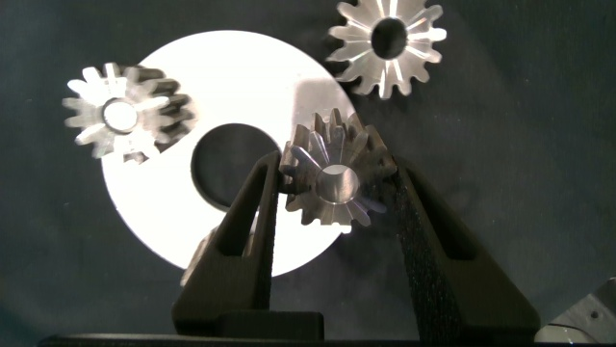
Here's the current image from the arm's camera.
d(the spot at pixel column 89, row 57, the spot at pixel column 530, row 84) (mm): 232
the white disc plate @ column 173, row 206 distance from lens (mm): 171
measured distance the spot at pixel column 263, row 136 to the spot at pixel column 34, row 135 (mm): 119
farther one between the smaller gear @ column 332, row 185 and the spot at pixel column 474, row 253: smaller gear @ column 332, row 185
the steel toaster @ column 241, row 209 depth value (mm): no steel toaster in this image
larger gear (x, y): column 388, row 43
